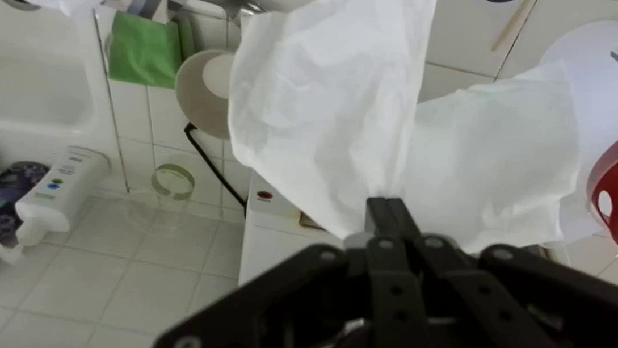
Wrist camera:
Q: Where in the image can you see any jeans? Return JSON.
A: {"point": null}
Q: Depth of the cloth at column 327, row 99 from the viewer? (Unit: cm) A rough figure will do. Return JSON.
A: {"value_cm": 17}
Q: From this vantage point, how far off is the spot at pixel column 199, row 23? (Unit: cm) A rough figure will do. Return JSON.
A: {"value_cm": 52}
